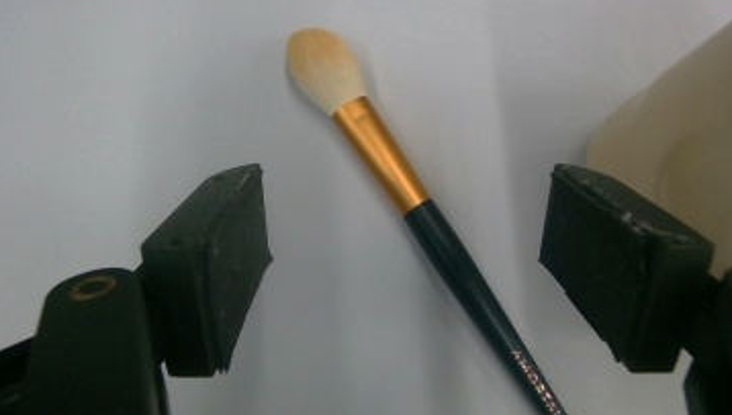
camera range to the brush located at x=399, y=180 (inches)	6.1
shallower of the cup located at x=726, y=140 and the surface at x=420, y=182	cup located at x=726, y=140
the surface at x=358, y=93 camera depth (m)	0.159
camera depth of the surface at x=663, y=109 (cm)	11.4
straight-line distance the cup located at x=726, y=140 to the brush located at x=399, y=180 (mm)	90
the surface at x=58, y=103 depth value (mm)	174
